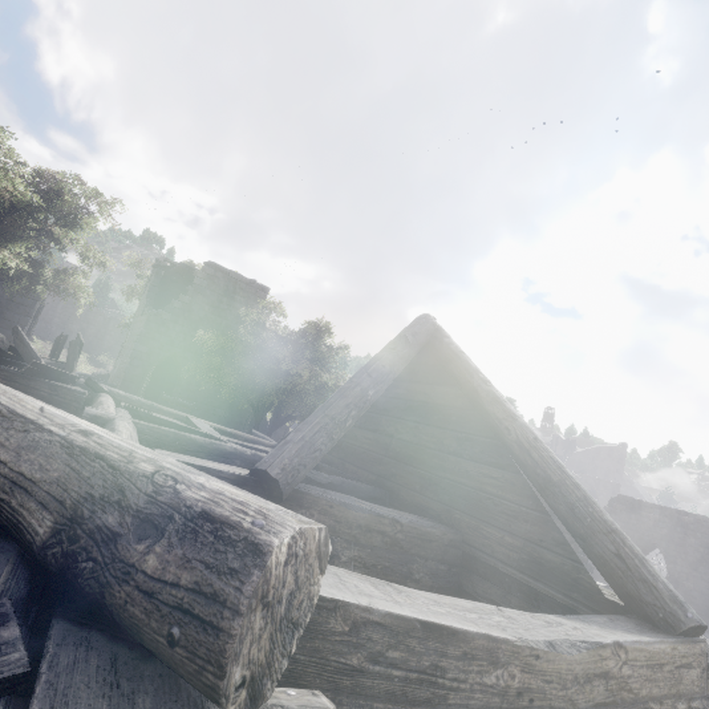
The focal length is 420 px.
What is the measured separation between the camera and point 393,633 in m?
2.11

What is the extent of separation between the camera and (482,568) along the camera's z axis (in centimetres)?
549

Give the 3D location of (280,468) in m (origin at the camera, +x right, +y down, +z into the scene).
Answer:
(-0.74, 1.13, 4.24)

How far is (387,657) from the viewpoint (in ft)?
6.84

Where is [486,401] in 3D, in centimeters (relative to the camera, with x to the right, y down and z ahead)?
(186, 67, 615)

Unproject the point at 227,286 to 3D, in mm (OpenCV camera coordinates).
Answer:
(-7530, -4034, 24628)

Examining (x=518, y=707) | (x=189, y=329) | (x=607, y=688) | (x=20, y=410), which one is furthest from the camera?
(x=189, y=329)

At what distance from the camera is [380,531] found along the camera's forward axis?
16.7 feet

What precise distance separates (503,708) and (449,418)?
449 centimetres

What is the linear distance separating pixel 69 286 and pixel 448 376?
15.4m

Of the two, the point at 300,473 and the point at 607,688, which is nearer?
the point at 607,688

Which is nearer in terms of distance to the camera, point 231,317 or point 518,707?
point 518,707

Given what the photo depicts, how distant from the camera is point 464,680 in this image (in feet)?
7.66

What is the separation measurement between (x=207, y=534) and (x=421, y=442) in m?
6.34

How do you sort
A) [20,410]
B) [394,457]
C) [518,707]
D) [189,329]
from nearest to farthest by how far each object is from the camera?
[20,410] → [518,707] → [394,457] → [189,329]

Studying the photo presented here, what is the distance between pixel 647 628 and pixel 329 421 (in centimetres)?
332

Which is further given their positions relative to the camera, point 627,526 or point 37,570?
point 627,526

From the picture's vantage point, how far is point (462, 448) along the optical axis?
252 inches

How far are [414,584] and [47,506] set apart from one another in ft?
16.2

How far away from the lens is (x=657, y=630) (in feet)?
12.4

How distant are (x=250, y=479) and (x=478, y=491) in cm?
322

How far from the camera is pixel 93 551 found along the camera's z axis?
1090 millimetres

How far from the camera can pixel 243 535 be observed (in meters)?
1.02
